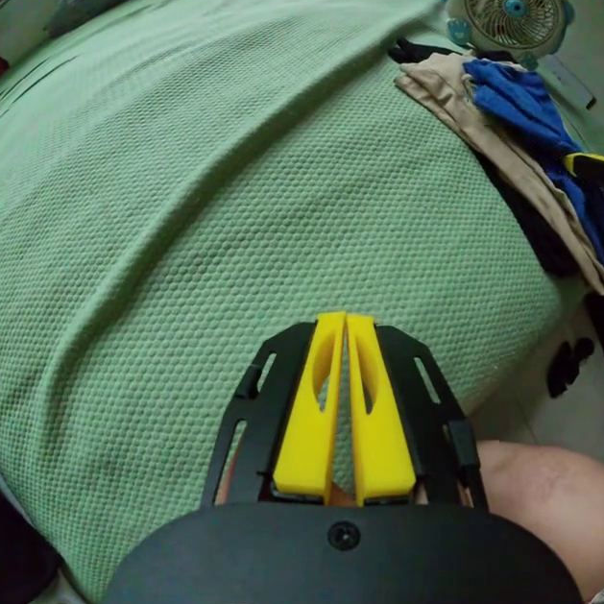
I'm wondering how far the surface at column 553, row 435 is from the surface at column 453, row 334. Use a full sentence.
Measured point to point, the surface at column 453, row 334 and the surface at column 553, row 435 are 112.2 centimeters apart.
What's the camera's distance to the surface at column 553, row 435? Use a full sentence.
The image puts the surface at column 553, row 435 at a depth of 69.1 centimeters.
Is the surface at column 414, row 195 nearer than 49 centimeters to the camera or not? Write 1 for yes and 0 for no.
1
I'd like the distance from the camera to the surface at column 179, row 209. Use a full sentence.
From the lens, the surface at column 179, row 209 is about 23.0 centimeters away.
Could you estimate how far the surface at column 429, row 531 is from the camera? Use a full sentence.
Looking through the camera, the surface at column 429, row 531 is about 3.8 centimeters away.
How far does the camera sit from the surface at column 471, row 123? Use a full sentence.
The distance between the lens and the surface at column 471, row 123 is 24.7 centimeters.
Is the surface at column 453, row 334 more than 10 centimeters from where the picture was taken? Write 1 for yes and 0 for no.
1
